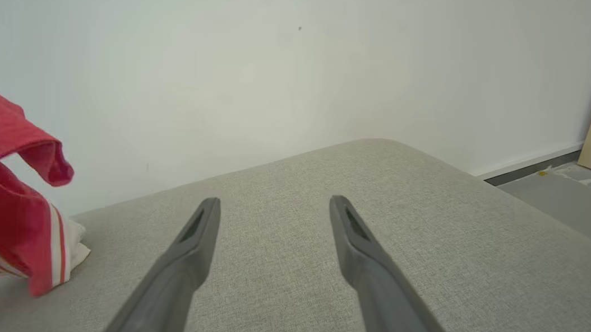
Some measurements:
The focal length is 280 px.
Checking: how far is the point at (x=512, y=59) from my camera right now?
Answer:
28.2 inches.
What depth does the camera see the point at (x=199, y=10) at?
Answer:
20.7 inches.
How big is the depth gap between the point at (x=169, y=171) and the point at (x=7, y=244)?
Answer:
14.9 inches.
Pick the farther one: the point at (x=493, y=87) or the point at (x=114, y=132).
Answer:
The point at (x=493, y=87).
